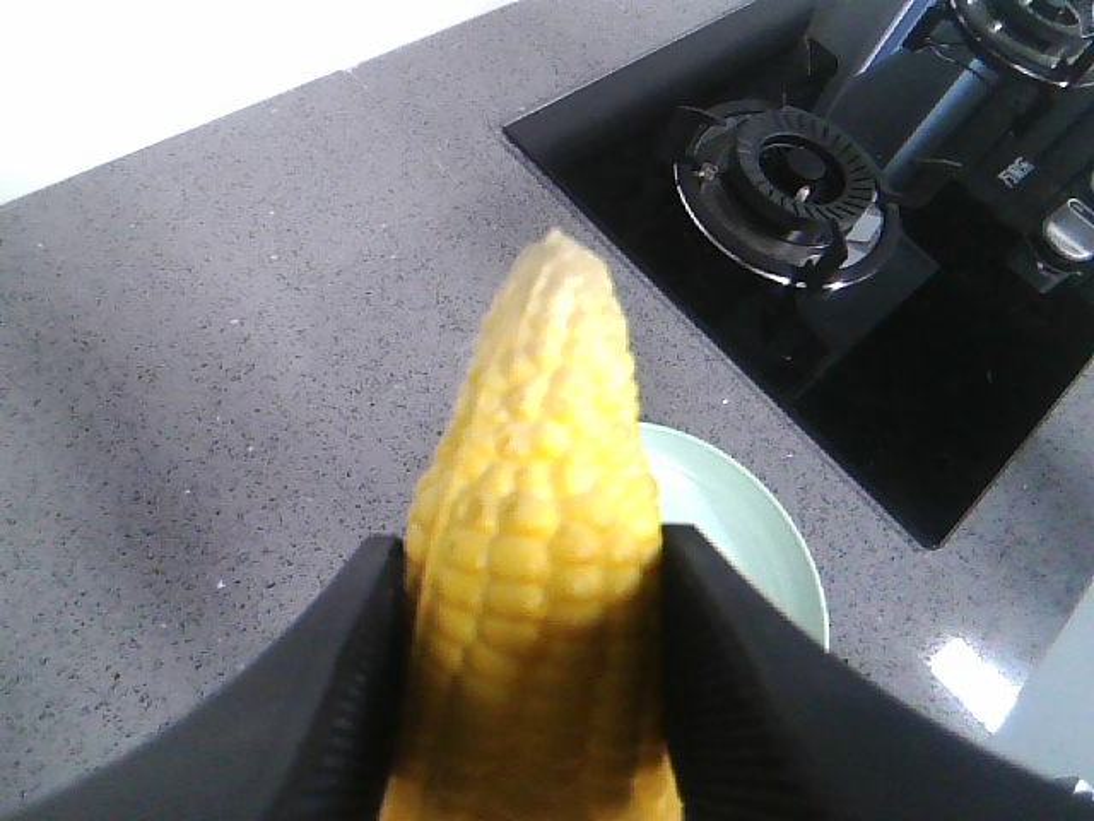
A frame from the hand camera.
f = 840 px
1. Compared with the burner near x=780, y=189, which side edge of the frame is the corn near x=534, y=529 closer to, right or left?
left
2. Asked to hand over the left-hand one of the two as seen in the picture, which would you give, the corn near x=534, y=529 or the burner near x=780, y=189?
the corn
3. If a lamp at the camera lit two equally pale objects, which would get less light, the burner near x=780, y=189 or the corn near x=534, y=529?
the burner
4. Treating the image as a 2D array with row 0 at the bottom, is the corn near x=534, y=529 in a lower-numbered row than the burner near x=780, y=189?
yes
